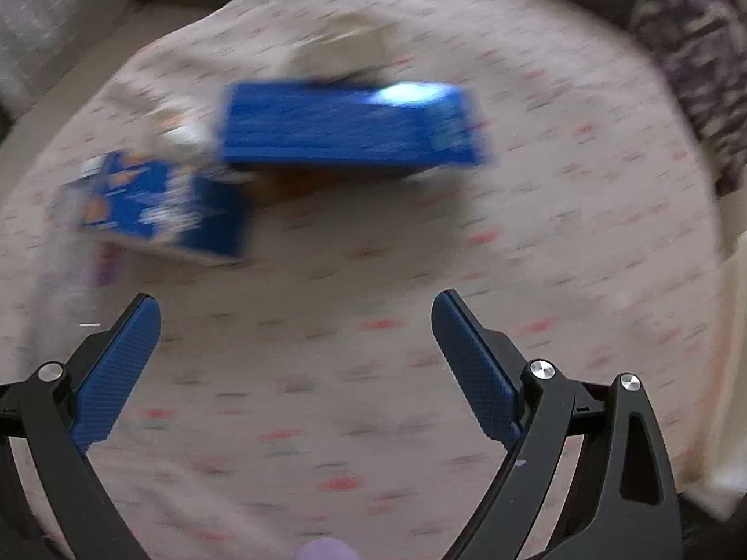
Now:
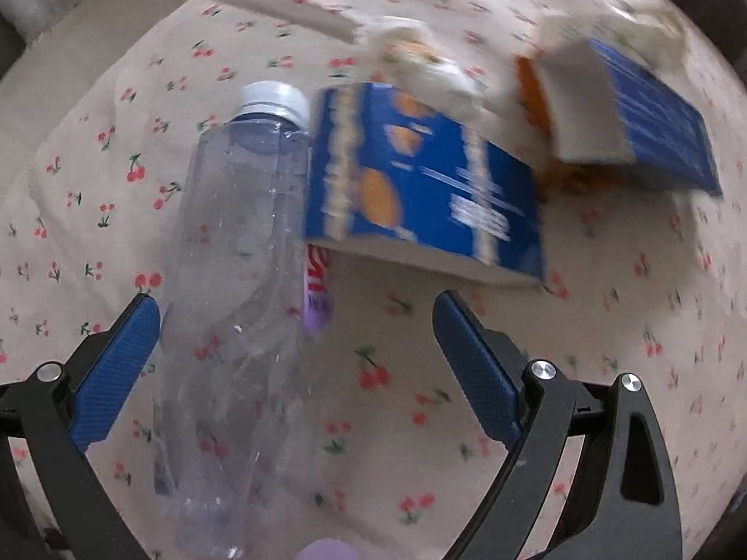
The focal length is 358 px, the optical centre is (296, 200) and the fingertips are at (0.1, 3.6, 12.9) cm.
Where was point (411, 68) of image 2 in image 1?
[154, 136]
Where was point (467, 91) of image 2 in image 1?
[193, 142]
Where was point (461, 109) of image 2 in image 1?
[189, 154]
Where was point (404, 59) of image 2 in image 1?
[156, 132]
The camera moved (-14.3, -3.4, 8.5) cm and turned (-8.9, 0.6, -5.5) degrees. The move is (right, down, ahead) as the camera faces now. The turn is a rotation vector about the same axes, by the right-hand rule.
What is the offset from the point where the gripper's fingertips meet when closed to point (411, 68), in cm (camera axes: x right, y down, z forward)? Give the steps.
Match in image 1: (154, 136)
Lens distortion: too large to triangulate
Depth ~ 14.2 cm
Right of the camera ~ 5.0 cm
Down from the camera ~ -5.8 cm
From the fingertips = (right, down, depth) - fingertips = (5.0, -5.8, 14.2) - (0.1, 3.6, 12.9) = (4.9, -9.4, 1.3) cm
Would closing now pinch that exact spot? no
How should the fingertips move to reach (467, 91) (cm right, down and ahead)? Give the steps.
Match in image 1: (193, 142)
Lens distortion: too large to triangulate
Depth ~ 13.9 cm
Right of the camera ~ 7.5 cm
Down from the camera ~ -4.8 cm
From the fingertips = (right, down, depth) - fingertips = (7.5, -4.8, 13.9) - (0.1, 3.6, 12.9) = (7.4, -8.4, 1.0) cm
Would closing now pinch that exact spot? no
